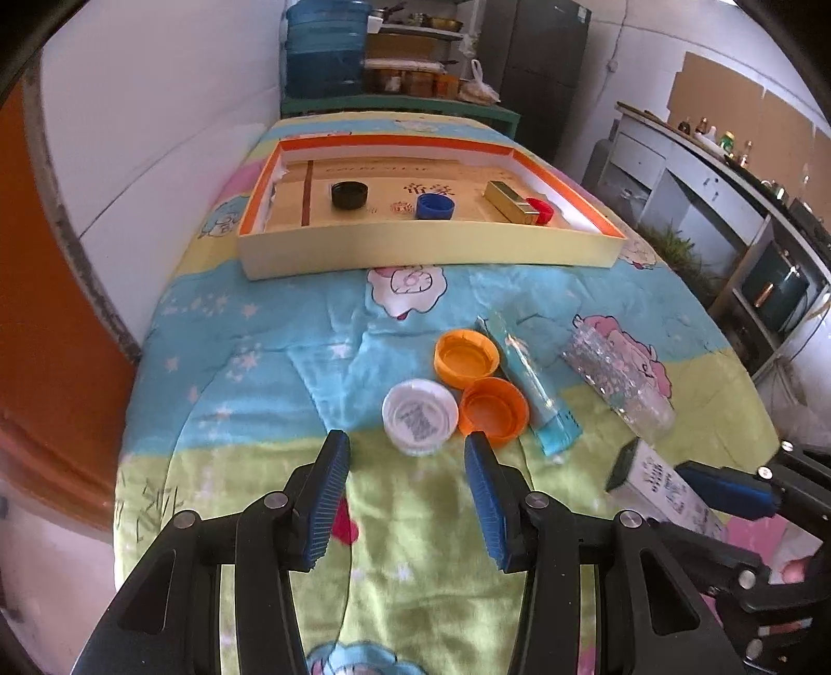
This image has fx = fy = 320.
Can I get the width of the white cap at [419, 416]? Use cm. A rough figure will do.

approx. 3 centimeters

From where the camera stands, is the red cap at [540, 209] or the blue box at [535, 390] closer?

the blue box

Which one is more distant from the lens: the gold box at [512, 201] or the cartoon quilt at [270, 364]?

the gold box

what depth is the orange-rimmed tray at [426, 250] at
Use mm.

approx. 195 millimeters

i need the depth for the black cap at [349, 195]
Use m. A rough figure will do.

approx. 0.23 meters

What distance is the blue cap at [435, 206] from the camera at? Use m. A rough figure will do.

approx. 0.24 meters

